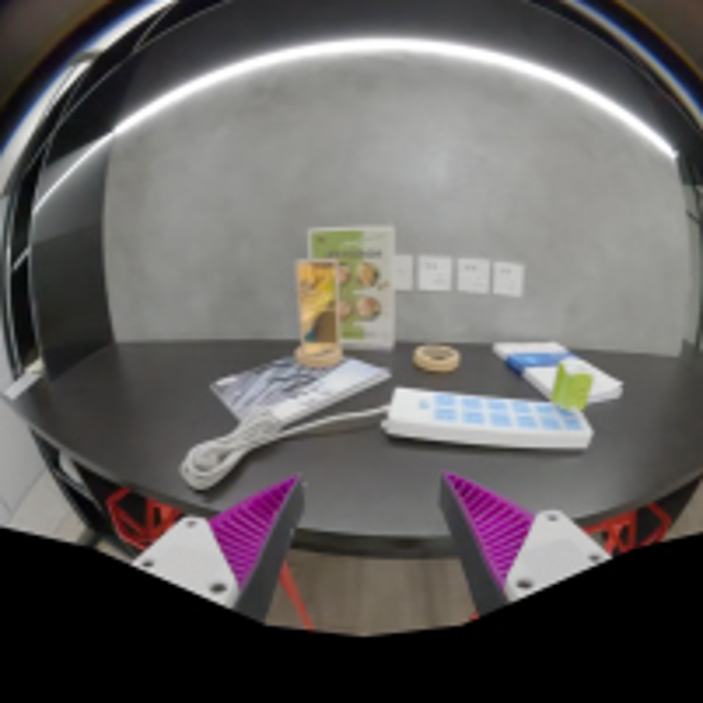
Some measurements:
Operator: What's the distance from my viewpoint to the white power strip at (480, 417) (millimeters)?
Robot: Approx. 407 millimeters
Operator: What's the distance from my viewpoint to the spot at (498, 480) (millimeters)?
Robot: Approx. 326 millimeters
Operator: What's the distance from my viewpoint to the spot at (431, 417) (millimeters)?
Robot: Approx. 411 millimeters
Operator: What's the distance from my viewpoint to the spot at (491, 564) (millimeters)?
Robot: Approx. 70 millimeters
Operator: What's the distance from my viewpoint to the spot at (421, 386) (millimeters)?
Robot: Approx. 580 millimeters
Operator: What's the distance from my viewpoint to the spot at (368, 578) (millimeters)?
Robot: Approx. 1044 millimeters
